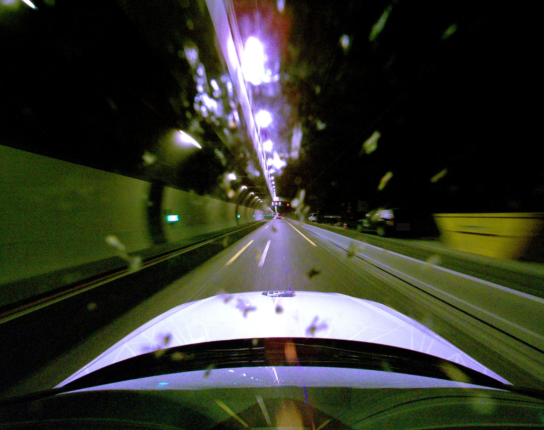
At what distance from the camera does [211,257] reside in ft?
24.9

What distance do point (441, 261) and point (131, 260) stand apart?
998 cm

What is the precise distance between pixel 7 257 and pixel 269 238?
10.4 metres

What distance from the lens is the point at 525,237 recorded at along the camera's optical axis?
243 inches

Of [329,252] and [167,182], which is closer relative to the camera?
[329,252]

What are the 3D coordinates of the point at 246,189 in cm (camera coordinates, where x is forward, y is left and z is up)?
(2901, 425, 342)

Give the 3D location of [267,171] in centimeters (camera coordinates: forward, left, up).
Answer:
(2324, 97, 478)

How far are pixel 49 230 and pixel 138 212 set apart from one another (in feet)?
11.6

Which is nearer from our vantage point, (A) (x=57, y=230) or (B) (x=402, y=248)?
(A) (x=57, y=230)

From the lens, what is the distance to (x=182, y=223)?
42.8 ft

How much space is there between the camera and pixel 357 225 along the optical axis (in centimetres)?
1715

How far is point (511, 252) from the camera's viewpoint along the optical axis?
646cm

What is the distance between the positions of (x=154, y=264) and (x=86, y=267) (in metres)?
1.67

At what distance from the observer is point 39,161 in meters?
5.13

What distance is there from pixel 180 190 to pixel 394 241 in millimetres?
12846

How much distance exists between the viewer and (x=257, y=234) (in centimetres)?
1665

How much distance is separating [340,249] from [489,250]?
16.1ft

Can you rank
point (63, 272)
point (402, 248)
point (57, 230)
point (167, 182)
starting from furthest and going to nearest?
point (167, 182), point (402, 248), point (57, 230), point (63, 272)

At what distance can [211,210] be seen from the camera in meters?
18.8

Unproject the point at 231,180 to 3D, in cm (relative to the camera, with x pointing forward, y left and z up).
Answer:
(2065, 446, 335)

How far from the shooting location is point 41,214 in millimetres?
5335

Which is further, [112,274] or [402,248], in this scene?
[402,248]

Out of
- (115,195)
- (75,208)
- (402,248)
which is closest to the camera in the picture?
(75,208)
